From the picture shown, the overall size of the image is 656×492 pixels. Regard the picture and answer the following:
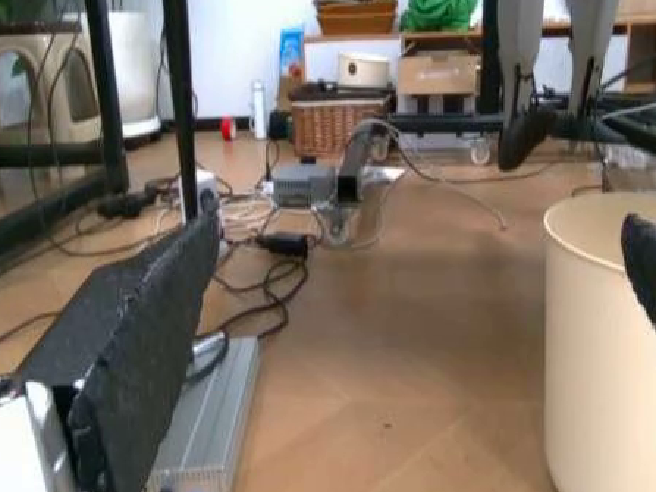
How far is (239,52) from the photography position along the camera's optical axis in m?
2.69

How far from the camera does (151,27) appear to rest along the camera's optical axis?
273.2 centimetres

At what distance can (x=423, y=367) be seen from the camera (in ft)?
2.62

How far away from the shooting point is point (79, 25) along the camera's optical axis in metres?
2.16

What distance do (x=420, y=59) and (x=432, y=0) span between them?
11.24 inches

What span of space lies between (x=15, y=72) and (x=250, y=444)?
2.33m

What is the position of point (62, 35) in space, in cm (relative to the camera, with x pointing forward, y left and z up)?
(206.3, 110.7, 66.2)

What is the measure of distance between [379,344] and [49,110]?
1.72 meters

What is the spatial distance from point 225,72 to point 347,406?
2.28 metres

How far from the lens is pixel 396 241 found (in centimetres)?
126.6

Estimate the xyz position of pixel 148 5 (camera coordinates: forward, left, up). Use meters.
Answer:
(2.713, 0.994, 1.014)

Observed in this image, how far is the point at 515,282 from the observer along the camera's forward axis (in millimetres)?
1026

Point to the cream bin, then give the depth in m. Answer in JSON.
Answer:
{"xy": [653, 366], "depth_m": 0.409}

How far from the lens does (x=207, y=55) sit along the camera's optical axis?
2726mm

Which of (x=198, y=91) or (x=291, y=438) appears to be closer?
(x=291, y=438)

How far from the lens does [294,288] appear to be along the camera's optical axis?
3.533ft

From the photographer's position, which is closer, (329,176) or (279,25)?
(329,176)

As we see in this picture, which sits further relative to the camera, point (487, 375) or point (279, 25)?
point (279, 25)
